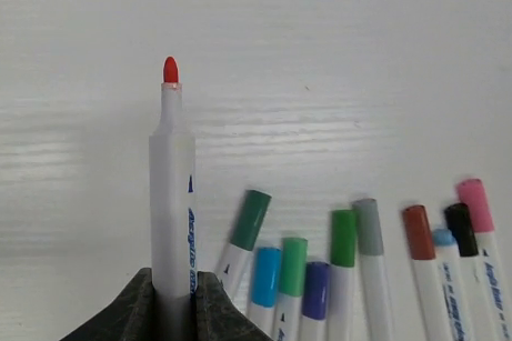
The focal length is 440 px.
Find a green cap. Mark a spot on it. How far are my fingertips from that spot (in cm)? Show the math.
Where the fingertips would meet: pixel (178, 278), depth ≈ 14.9 cm
Green cap: pixel (294, 252), depth ≈ 23.1 cm
Forward = object depth − fingertip depth = 23.1 − 14.9 = 8.2 cm
Right of the fingertips ≈ 5.9 cm
Down from the fingertips ≈ -0.5 cm
Total distance = √(forward² + right² + down²) = √(8.2² + 5.9² + (-0.5)²) = 10.1 cm
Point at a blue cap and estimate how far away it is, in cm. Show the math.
Position in the image: (317, 269)
Edges: (313, 318), (318, 262)
Apparent size = √((318 − 313)² + (318 − 262)²) = 56 px
Physical size ≈ 3.1 cm
Distance = focal length × physical size ÷ apparent size = 440 × 3.1 ÷ 56 = 24.4 cm
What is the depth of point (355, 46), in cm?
22.3
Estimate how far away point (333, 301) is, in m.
0.241
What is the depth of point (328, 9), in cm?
21.7
